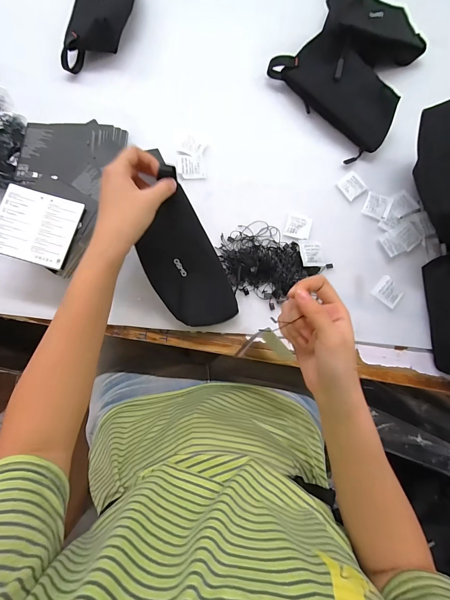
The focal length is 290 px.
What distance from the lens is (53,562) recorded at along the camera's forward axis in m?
0.208

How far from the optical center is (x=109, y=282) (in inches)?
12.03

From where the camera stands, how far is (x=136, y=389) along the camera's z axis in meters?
0.472

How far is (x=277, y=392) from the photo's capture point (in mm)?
474

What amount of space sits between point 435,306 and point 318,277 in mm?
255

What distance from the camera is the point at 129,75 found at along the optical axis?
48.9cm

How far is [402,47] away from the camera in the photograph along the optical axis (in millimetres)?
481

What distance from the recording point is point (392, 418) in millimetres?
598

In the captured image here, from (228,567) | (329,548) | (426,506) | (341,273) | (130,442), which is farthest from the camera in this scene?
(426,506)

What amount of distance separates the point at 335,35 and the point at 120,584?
26.29 inches

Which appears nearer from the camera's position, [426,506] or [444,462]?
[444,462]

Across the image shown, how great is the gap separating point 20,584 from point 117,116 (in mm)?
571

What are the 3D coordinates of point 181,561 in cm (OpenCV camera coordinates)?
(-3.2, 19.5, 21.3)

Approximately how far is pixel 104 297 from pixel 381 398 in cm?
65.8

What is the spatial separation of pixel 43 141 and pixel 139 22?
0.294 metres

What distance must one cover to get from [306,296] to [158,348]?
1.049 ft

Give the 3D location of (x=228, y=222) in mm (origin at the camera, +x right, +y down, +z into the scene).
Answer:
(5, -121, 447)

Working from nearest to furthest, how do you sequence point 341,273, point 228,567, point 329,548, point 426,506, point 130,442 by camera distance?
point 228,567
point 329,548
point 130,442
point 341,273
point 426,506

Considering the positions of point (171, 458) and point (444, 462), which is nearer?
point (171, 458)

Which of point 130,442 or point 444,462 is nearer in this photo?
point 130,442

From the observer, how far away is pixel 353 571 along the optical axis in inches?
8.98

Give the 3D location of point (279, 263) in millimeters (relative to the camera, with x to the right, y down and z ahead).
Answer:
(83, -55, 434)

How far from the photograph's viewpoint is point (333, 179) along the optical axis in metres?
0.462
